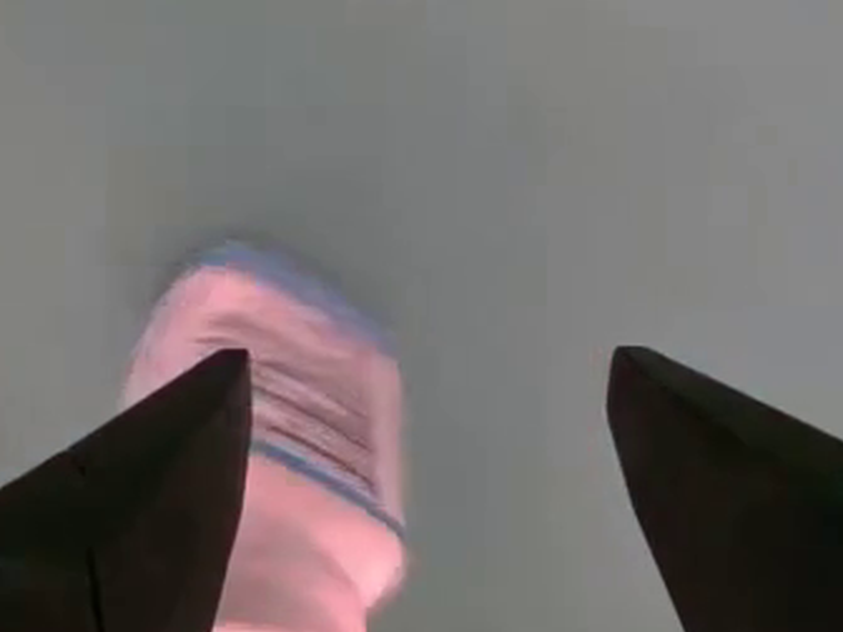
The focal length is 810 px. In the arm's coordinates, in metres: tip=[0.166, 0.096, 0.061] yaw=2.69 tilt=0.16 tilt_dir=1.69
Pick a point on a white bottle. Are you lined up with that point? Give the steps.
White bottle: pixel (322, 369)
Going straight down, the gripper lands at: (369, 162)
Error right in the picture ~ -0.012 m
Error up in the picture ~ -0.045 m
Picture right, in the arm's axes = (cos(yaw), sin(yaw)) = (cos(2.69), sin(2.69)) = (-0.900, 0.436)
Picture up, in the arm's axes = (-sin(yaw), cos(yaw)) = (-0.436, -0.900)
Move = error right * picture right + error up * picture up = -0.012 * (-0.900, 0.436) + (-0.045) * (-0.436, -0.900) = (0.030, 0.035) m
Target = tip + move = (0.166, 0.096) + (0.030, 0.035) = (0.196, 0.131) m
Length of the move = sqrt(0.030**2 + 0.035**2) = 0.046 m
Lined up (within 0.02 m)? 0.046 >= 0.02, so no
